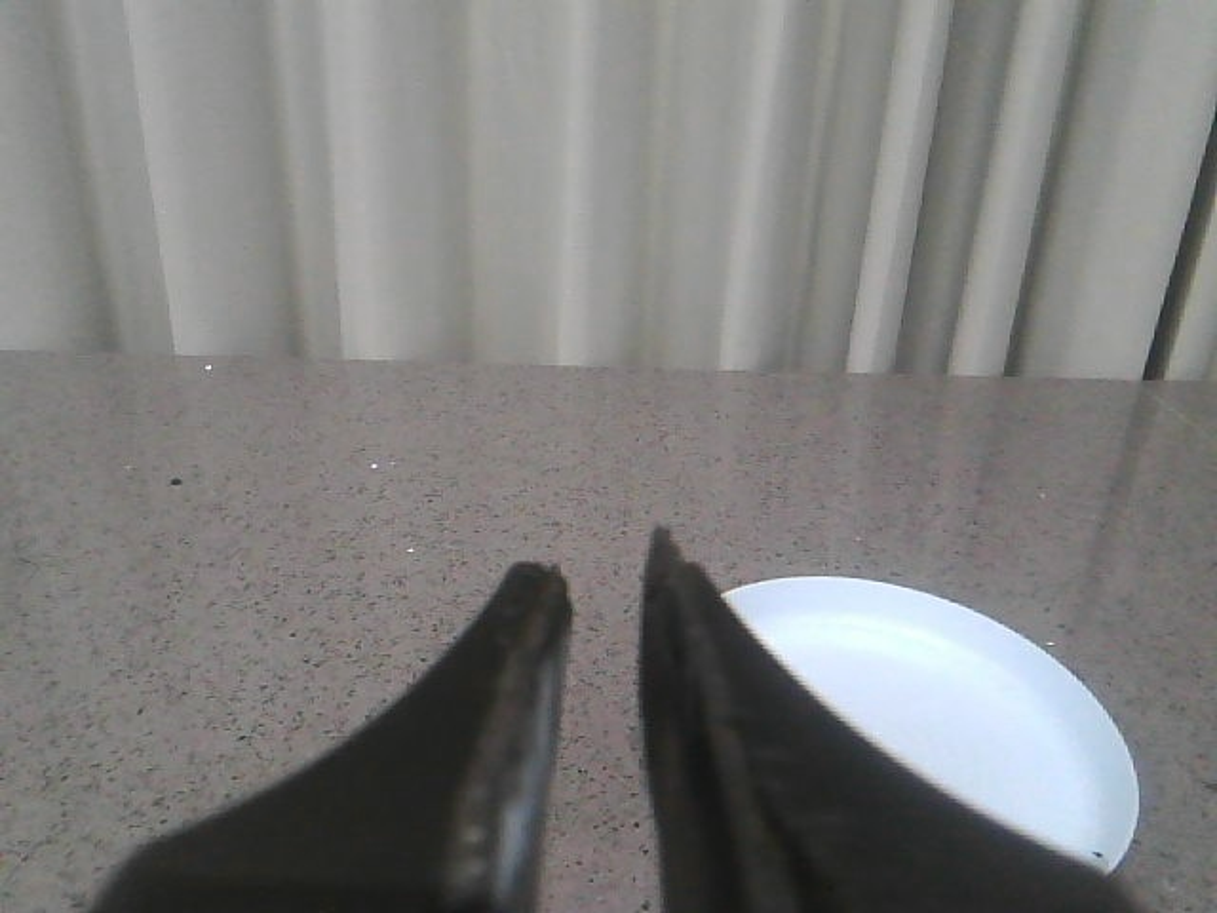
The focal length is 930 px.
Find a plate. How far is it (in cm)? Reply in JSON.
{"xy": [953, 693], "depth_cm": 41.1}
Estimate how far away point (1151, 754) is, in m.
0.379
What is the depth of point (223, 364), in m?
0.734
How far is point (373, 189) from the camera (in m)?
0.689
